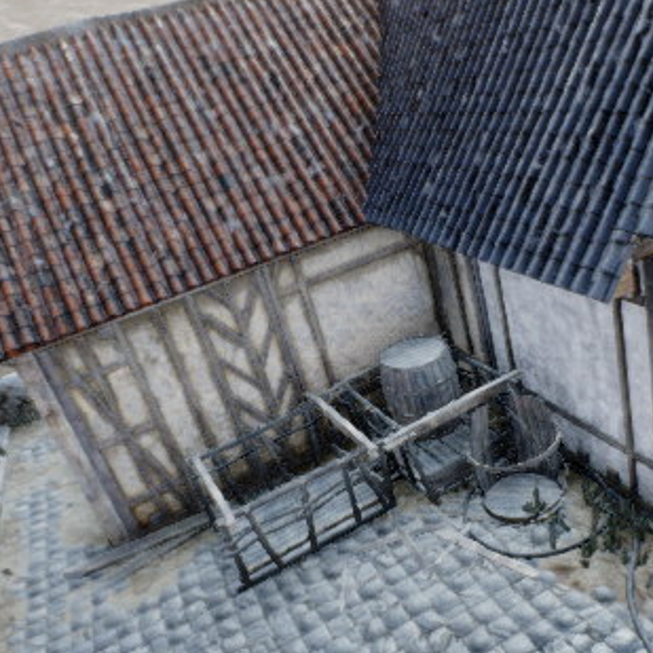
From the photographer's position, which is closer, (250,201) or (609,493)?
(609,493)

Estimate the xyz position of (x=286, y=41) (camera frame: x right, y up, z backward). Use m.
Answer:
(-0.53, 4.01, -9.89)

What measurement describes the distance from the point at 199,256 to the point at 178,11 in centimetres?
405

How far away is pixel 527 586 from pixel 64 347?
563 cm

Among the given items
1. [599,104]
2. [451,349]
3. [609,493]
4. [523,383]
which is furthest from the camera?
[451,349]

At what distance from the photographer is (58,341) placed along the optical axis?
780 centimetres

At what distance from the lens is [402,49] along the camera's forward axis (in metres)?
9.20

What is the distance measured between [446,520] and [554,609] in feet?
5.69

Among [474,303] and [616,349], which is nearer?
[616,349]

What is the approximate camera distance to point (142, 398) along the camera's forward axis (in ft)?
27.4

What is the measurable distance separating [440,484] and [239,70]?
20.2 ft

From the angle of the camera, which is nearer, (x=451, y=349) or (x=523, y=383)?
(x=523, y=383)

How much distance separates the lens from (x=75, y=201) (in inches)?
335

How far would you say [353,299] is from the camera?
900 centimetres

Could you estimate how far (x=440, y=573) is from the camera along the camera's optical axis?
6.81m

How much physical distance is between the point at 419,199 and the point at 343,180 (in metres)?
1.65

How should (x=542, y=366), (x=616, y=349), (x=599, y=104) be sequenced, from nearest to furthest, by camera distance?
(x=599, y=104), (x=616, y=349), (x=542, y=366)

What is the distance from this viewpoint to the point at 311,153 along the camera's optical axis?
9.03 meters

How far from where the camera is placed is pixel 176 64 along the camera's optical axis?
9522 millimetres

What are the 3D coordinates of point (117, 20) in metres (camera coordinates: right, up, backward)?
(-2.82, 4.17, -9.75)

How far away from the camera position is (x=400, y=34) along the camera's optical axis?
30.7ft

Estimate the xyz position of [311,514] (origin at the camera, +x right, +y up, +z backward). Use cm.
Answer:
(-14, -207, -731)

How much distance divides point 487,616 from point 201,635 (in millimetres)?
2993
